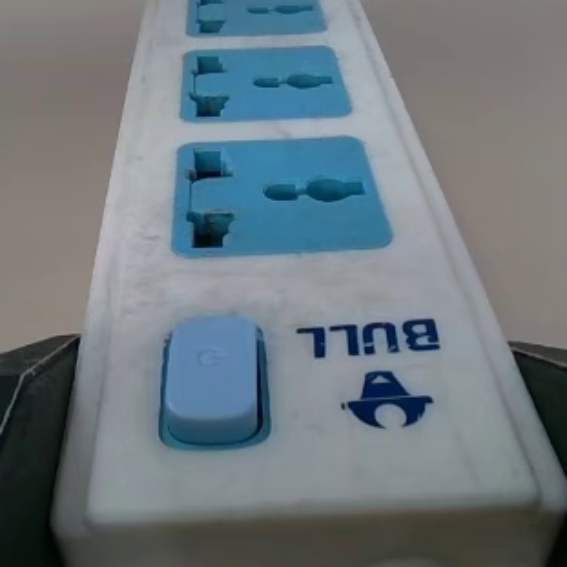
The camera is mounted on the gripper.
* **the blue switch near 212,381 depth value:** 0.078 meters
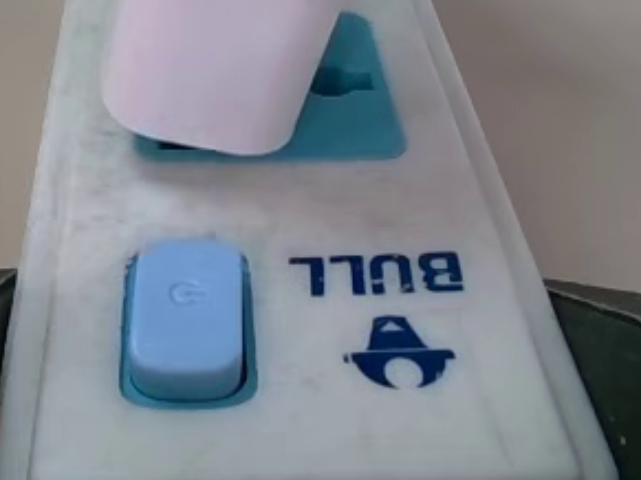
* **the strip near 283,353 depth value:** 0.083 meters
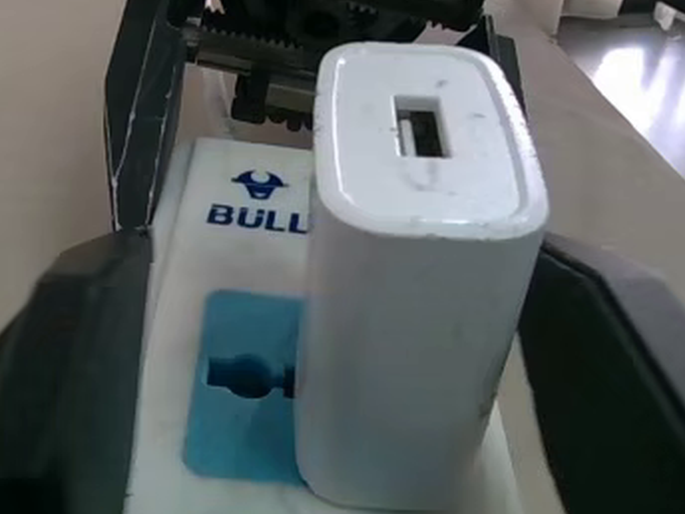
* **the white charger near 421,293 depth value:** 0.079 meters
